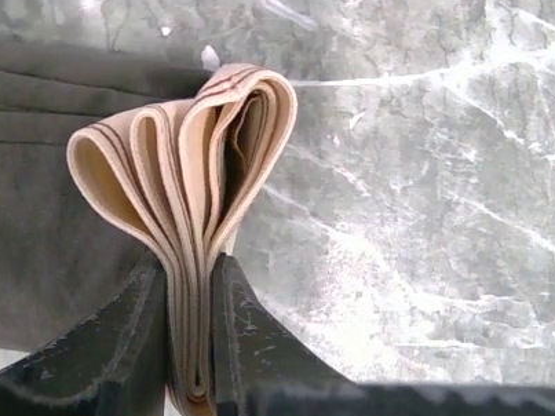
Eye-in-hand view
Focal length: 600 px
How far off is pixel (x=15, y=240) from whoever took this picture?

0.161 m from the camera.

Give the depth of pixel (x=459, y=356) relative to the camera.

Its depth is about 0.195 m.

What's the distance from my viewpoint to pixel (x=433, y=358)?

About 0.194 m from the camera.

